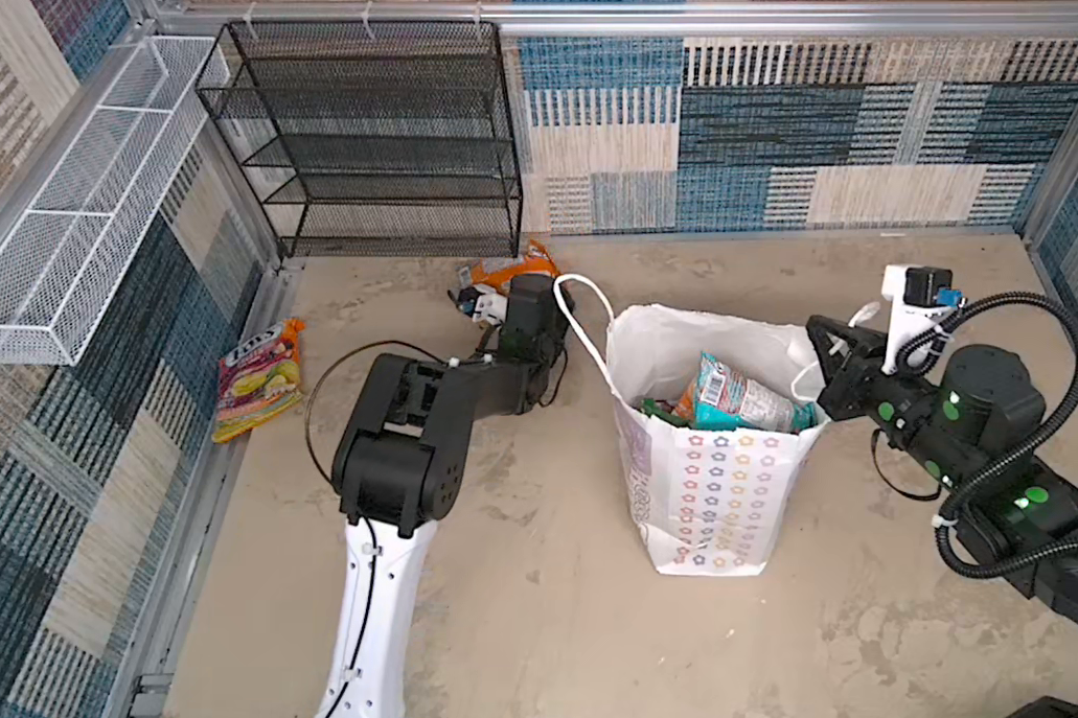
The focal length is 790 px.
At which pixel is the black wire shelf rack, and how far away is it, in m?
(356, 138), 1.132 m
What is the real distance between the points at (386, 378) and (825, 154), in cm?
77.6
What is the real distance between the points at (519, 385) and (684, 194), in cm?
51.1
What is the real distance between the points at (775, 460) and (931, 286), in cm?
21.3
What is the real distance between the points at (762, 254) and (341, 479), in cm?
78.6
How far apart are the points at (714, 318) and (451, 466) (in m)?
0.309
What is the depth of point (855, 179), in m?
1.221
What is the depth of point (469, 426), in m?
0.677
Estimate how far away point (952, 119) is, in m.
1.140
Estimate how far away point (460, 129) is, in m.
1.128
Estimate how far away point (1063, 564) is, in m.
0.540
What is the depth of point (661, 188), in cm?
122.7
